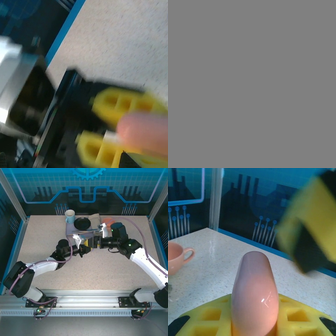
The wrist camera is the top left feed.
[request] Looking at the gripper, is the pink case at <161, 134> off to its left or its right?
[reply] Right.
